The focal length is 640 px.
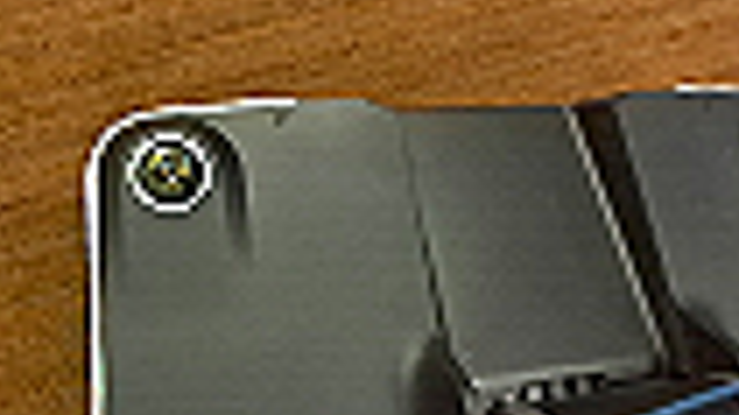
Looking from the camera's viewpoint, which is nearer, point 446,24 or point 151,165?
point 151,165

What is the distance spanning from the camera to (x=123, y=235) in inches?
16.99

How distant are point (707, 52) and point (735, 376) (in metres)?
0.375

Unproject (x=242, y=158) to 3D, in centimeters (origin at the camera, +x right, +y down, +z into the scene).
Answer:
(-9.2, -3.5, 46.6)

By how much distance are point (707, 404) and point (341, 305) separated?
0.752 ft

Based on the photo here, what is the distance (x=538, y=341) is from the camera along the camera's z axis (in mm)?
477

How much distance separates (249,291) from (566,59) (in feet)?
1.301

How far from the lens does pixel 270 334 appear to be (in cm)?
42.1

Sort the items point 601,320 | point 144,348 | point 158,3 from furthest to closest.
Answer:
point 158,3, point 601,320, point 144,348

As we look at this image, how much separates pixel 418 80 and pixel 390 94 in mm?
35

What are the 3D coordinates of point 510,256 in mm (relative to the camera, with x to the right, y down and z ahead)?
(111, 39, 505)

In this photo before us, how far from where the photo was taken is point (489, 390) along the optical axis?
17.47 inches

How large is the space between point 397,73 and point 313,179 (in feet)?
0.589

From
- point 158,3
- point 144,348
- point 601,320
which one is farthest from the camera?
point 158,3

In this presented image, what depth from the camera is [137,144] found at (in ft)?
1.510

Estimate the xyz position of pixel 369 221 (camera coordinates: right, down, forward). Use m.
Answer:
(0.000, 0.011, 0.464)

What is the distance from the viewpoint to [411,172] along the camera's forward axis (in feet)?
1.650

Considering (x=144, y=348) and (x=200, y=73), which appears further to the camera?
(x=200, y=73)

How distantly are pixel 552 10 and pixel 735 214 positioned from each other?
320 mm

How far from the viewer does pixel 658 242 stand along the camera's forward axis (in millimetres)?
519

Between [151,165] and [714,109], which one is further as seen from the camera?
[714,109]

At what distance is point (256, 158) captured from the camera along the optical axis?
46.9 centimetres

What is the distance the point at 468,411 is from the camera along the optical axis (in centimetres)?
38.7
